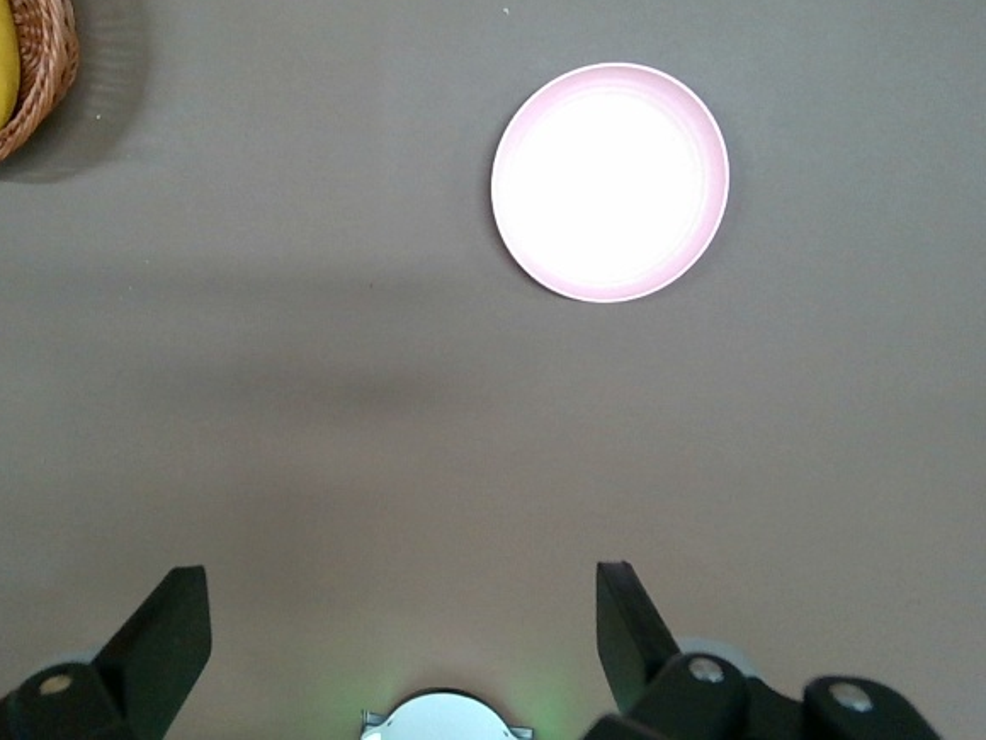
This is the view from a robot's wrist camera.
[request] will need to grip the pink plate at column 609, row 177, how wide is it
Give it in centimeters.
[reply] 19.7 cm.
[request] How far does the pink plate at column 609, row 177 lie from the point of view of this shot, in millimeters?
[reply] 562 mm.
